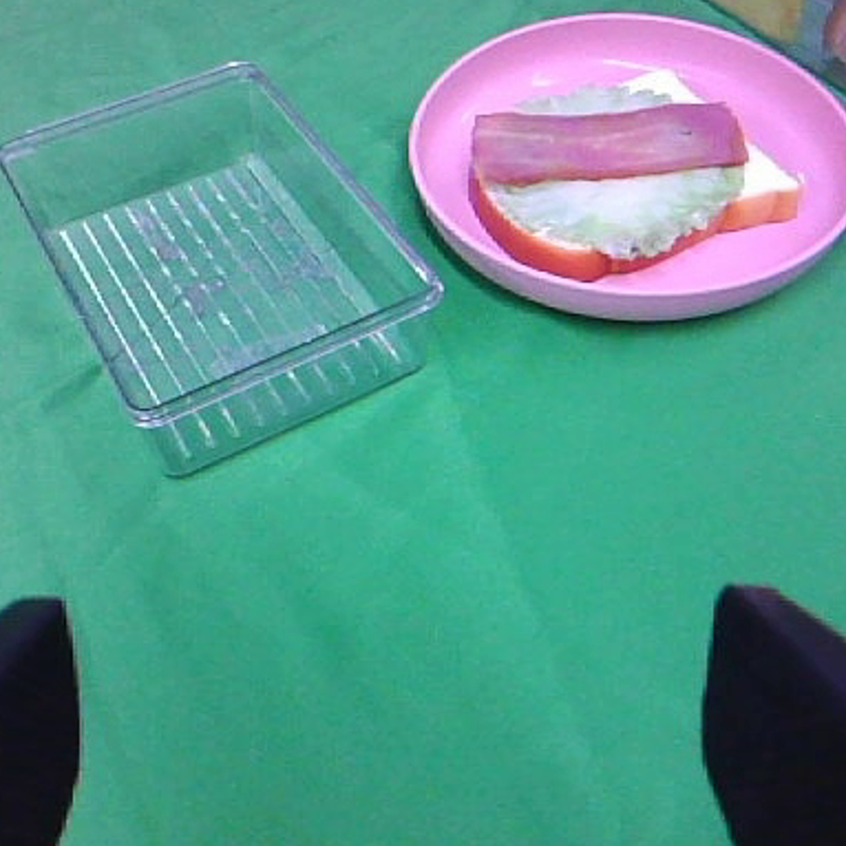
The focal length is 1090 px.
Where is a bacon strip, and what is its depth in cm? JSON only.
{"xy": [515, 149], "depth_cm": 51.4}
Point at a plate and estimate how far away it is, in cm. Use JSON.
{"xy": [791, 115], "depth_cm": 54.6}
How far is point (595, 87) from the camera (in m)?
0.552
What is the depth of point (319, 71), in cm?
61.7
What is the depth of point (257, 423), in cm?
43.8
